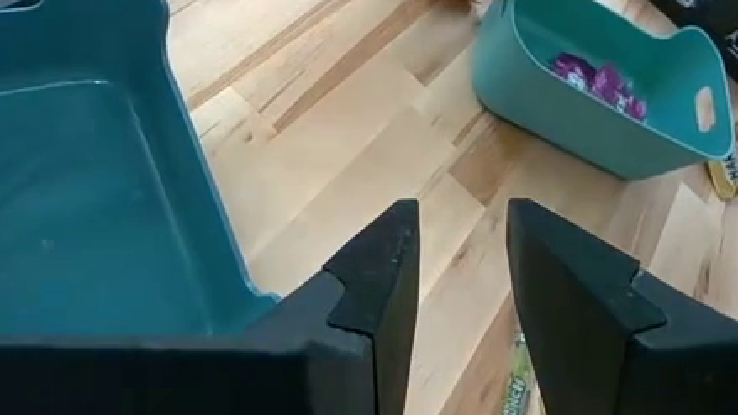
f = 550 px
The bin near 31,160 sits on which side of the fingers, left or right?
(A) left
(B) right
(A) left
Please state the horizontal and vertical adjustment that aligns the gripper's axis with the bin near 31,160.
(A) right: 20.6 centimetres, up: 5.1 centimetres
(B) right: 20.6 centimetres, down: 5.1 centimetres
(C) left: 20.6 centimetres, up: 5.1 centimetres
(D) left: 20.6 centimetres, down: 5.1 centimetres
(D) left: 20.6 centimetres, down: 5.1 centimetres
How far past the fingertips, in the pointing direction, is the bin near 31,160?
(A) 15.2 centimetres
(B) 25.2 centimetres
(A) 15.2 centimetres
